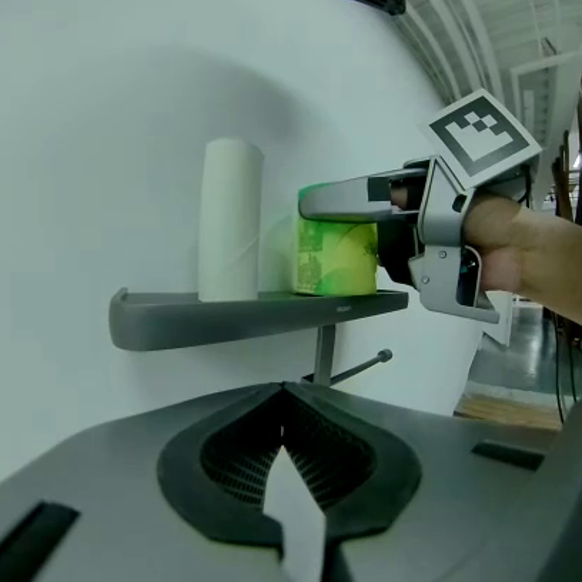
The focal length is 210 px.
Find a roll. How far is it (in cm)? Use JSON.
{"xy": [231, 180], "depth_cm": 12.0}
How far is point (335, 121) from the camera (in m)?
0.31
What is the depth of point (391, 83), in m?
0.50
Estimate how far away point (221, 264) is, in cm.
12.1
